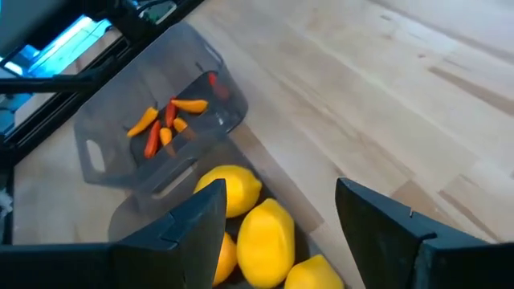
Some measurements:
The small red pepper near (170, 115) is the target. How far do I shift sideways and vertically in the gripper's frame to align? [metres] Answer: left 0.140 metres and down 0.034 metres
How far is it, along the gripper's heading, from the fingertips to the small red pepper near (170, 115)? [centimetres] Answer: approximately 26.4 centimetres
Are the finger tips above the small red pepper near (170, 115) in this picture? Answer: no
